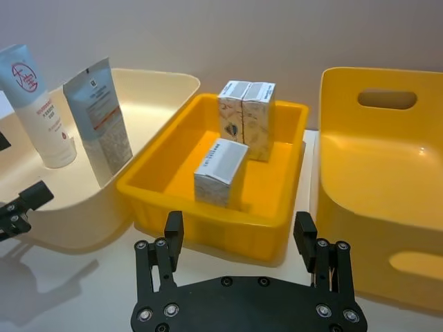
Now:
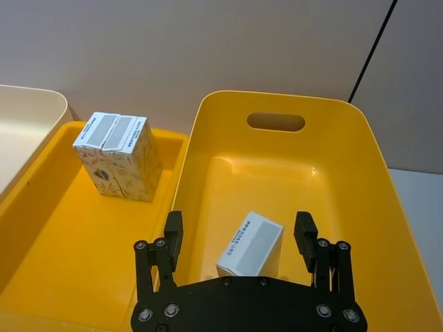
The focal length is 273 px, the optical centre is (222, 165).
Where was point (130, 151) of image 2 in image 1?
[267, 101]
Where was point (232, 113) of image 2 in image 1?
[345, 89]
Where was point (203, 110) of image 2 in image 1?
[323, 81]
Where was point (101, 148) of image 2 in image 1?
[242, 99]
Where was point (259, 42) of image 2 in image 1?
[381, 21]
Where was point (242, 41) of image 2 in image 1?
[365, 20]
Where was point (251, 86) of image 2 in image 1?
[365, 65]
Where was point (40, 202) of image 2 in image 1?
[179, 148]
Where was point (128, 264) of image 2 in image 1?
[252, 204]
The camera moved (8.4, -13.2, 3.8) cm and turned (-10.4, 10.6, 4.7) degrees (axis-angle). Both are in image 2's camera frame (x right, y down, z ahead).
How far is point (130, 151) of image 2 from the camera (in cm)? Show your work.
Same point in image 1: (267, 101)
Lens distortion: small
Corrected for the turn = (267, 101) rotated by (10.4, -10.6, -4.7) degrees = (209, 45)
Shift in y = 45 - 151 = -106 px
Pixels from centre = 45 - 165 = -120 px
Depth = (focal length × move down - pixels from centre × move ahead) / shift = (273 × (-13.2) - (-120) × 3.8) / (-106) = (-3603.6 - (-456)) / (-106) = -3147.6 / (-106) = 29.7 cm
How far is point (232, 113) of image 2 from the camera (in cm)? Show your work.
Same point in image 1: (345, 89)
Lens distortion: small
Corrected for the turn = (345, 89) rotated by (10.4, -10.6, -4.7) degrees = (286, 31)
Shift in y = 31 - 113 = -82 px
Pixels from centre = 31 - 165 = -134 px
Depth = (focal length × move down - pixels from centre × move ahead) / shift = (273 × (-13.2) - (-134) × 3.8) / (-82) = (-3603.6 - (-509.2)) / (-82) = -3094.4 / (-82) = 37.7 cm
